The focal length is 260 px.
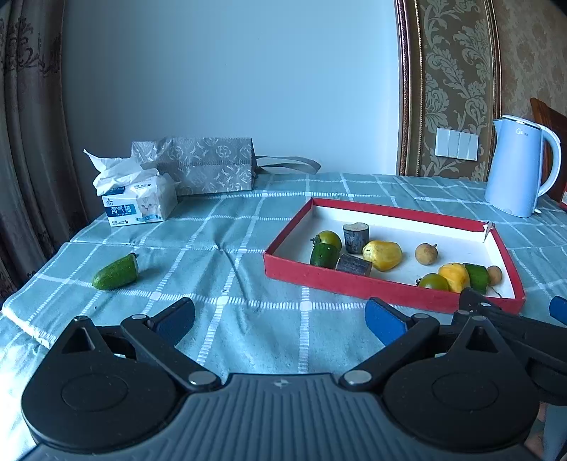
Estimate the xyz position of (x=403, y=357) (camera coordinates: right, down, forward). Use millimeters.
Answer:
(36, 35, 66)

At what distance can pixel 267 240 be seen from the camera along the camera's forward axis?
0.397m

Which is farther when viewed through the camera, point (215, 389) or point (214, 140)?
point (214, 140)

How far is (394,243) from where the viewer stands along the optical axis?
12.70 inches

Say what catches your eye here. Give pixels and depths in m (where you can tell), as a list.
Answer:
- red tray (354, 282): 0.266 m
- grey gift bag (209, 165): 0.559 m
- tissue pack (136, 204): 0.444 m
- blue kettle (517, 167)

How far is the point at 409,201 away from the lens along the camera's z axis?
1.676ft

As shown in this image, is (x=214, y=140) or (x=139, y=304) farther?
(x=214, y=140)

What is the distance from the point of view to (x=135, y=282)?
314 millimetres

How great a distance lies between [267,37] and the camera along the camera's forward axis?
636mm

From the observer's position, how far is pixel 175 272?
332mm

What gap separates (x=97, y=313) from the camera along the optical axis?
0.256m

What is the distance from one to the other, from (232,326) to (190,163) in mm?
423

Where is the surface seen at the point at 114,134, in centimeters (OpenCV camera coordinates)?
(-63.1, -38.7, 81.0)

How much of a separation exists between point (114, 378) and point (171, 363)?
0.058ft

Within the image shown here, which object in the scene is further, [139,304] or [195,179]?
[195,179]

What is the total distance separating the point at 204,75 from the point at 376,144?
588 millimetres

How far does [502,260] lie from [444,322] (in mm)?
154

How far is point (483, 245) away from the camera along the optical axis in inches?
13.38
